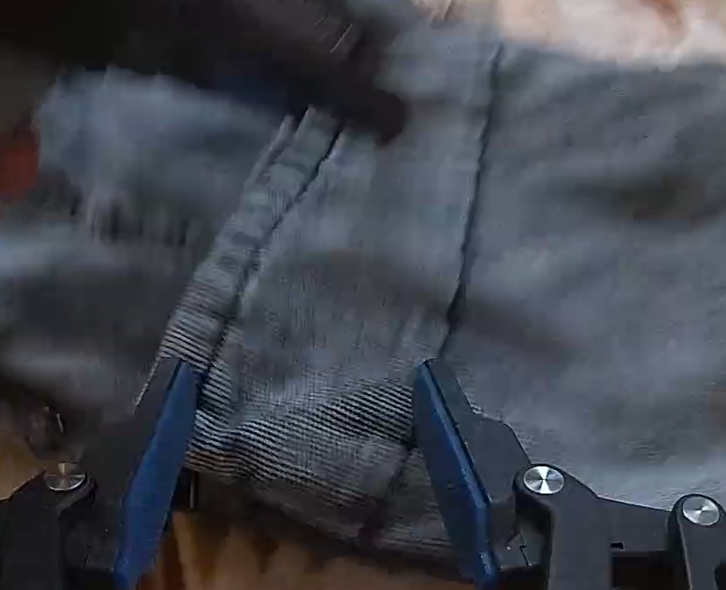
What depth would a depth sensor at the camera report for the spot at pixel [496, 407]? (in centimetres)
13.1 cm
What depth would a depth sensor at the camera report for the spot at pixel [310, 432]? (in centimetres)
11.9 cm
What depth would a depth sensor at the camera report for the spot at pixel [372, 510]? (in centimetres)
11.7 cm
What depth would a depth sensor at the camera report for the spot at pixel [521, 69]? (in centimetres)
17.9 cm
What depth would a depth sensor at the camera report for the spot at pixel [196, 432]? (in centimetres)
11.7 cm
What depth would a depth sensor at the camera report for the spot at pixel [89, 226]? (in centimetres)
16.0 cm
What's the as-the-crow-flies distance from the spot at pixel [310, 432] to the spot at pixel [521, 69]? (in centimetres)
14.2 cm
